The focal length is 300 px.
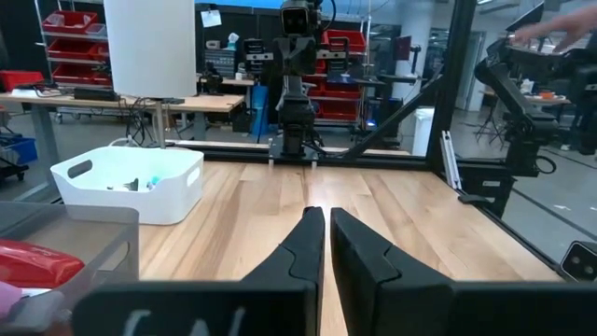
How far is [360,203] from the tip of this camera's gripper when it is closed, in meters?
0.480

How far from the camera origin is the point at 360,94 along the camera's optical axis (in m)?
4.367

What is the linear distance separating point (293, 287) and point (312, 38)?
51.2 cm

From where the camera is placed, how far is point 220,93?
2.749 metres

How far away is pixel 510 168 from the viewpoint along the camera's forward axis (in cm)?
78.0

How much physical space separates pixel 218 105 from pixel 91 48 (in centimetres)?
349.8

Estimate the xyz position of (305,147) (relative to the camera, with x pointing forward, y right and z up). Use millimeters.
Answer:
(797, 12, 63)

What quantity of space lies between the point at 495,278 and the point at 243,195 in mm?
419

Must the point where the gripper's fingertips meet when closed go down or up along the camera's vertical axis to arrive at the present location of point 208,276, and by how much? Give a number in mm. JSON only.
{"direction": "down", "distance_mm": 107}

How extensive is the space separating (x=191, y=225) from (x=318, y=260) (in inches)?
17.22

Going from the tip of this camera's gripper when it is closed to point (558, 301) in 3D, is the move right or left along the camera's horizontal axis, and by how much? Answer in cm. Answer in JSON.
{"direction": "right", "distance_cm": 2.1}

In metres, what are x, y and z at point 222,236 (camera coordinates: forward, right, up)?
(0.441, -0.115, -0.096)

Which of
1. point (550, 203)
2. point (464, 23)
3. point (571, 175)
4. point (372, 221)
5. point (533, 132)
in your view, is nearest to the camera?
point (372, 221)

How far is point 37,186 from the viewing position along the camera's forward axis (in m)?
2.409

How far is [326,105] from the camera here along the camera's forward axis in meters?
4.504

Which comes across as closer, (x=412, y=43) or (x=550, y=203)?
(x=550, y=203)

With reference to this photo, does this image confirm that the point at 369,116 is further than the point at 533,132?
Yes

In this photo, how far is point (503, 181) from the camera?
779mm

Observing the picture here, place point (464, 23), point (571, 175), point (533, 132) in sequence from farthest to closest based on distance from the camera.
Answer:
1. point (571, 175)
2. point (533, 132)
3. point (464, 23)

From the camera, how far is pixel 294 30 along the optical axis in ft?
1.701

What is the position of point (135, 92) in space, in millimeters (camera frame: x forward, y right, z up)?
(561, -309, 146)

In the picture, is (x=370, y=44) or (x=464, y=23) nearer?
(x=464, y=23)

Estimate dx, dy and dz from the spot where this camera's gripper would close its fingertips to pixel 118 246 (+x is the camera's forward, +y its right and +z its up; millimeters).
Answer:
(177, -185, -54)

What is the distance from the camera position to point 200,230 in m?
0.454

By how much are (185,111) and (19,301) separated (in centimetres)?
193.8

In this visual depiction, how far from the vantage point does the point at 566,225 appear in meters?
2.335

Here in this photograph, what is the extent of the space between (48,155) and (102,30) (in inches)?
104.17
